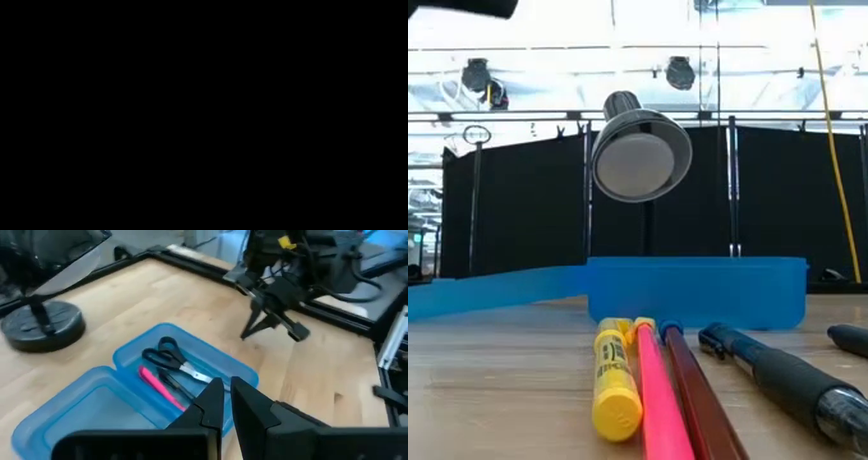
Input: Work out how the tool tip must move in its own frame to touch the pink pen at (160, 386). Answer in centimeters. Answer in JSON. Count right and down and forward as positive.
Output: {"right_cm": -8.4, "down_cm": 11.9, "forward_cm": 19.8}
